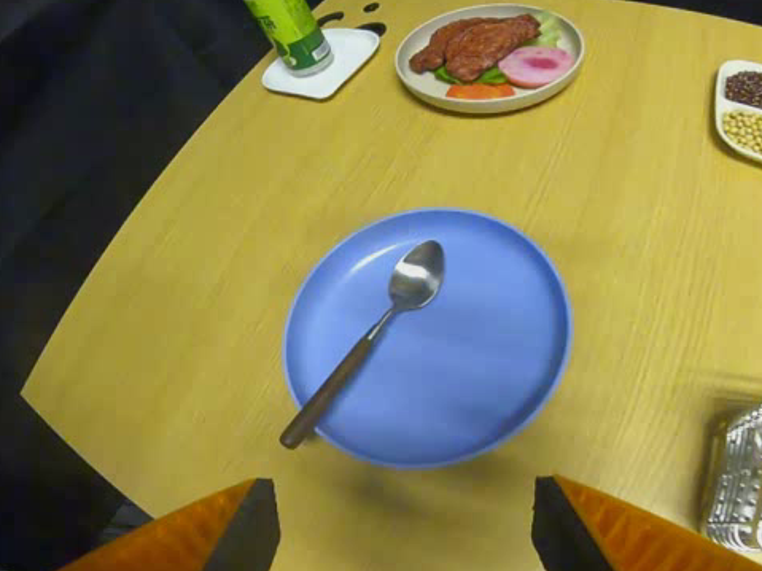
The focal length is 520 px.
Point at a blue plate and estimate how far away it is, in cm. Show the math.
Location: (455, 379)
Opposite edges: (283, 338), (570, 338)
Size in the image = 570 - 283 = 287 px
True size ≈ 20.2 cm
Depth = focal length * true size / size in the image = 520 * 20.2 / 287 = 36.6 cm
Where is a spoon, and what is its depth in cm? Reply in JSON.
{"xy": [420, 272], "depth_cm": 38.4}
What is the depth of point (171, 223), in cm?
51.3
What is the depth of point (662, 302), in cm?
33.5
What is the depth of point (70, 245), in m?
0.79
